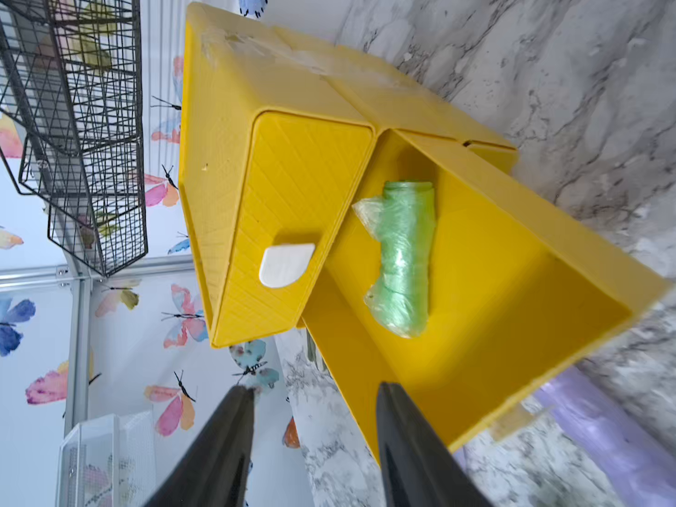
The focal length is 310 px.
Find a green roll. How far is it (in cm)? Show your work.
Pixel: (398, 216)
Endpoints: (392, 182), (399, 335)
Size in pixels = sqrt((399 - 392)^2 + (335 - 182)^2) = 153 px
Physical size ≈ 10.3 cm
Depth = focal length * physical size / size in pixels = 310 * 10.3 / 153 = 20.9 cm
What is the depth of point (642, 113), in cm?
19.1
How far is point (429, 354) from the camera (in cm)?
24.7
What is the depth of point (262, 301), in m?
0.234
